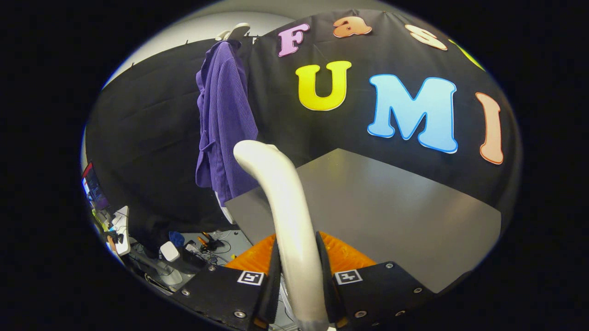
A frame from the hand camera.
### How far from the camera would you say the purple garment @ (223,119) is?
11.3 inches

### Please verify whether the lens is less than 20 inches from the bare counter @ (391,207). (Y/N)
Y

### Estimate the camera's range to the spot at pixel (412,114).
14.9 inches

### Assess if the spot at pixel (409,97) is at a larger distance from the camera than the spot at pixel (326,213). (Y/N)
Y

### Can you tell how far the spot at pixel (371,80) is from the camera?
17.0 inches

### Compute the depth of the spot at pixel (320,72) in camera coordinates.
22.2 inches

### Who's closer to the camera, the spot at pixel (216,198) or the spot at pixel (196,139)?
the spot at pixel (196,139)

